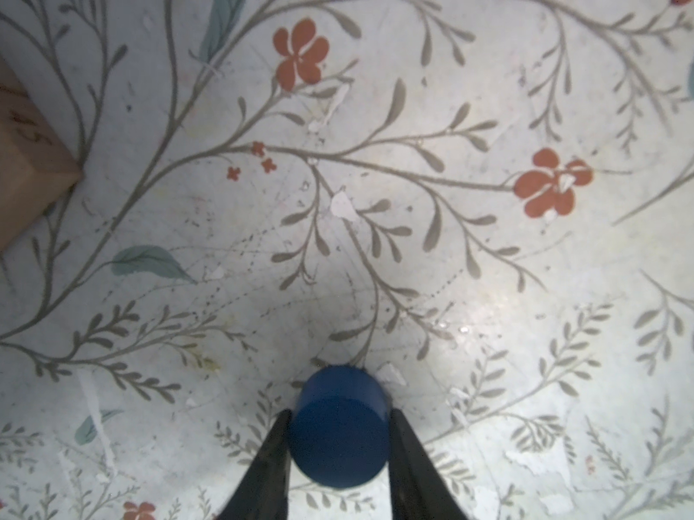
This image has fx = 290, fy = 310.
**Compute the depth of the point at (99, 424) in camera coordinates. (in m) Leave out the unit.**
0.10

**Camera distance of the point at (510, 400), in m? Leave out the unit.**
0.10

**Between the point at (68, 390) and the point at (443, 154), which is nearer the lens?**
point at (443, 154)

**What distance separates the point at (499, 422) from the camera, in m? Leave out the unit.**
0.10

**Report the depth value at the point at (428, 345). (in m) Leave out the unit.**
0.09

**I need to know: is the point at (379, 451) over 0.21 m from the camera? Return a boolean.**
false

**Compute the norm of the vector from the point at (499, 422) to the point at (99, 424). (in m) Leave out the unit.**
0.14

